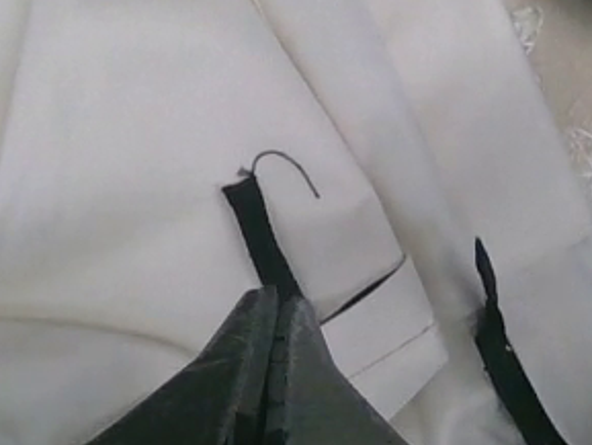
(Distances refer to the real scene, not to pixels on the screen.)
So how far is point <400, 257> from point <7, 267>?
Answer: 11.3 centimeters
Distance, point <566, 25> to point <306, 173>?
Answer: 12.5 centimeters
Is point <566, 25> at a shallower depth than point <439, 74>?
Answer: No
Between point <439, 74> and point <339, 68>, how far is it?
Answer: 3.3 centimeters
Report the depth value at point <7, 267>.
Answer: 22.9 centimeters
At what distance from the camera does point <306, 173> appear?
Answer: 23.6 centimeters
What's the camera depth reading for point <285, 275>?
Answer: 23.3 centimeters
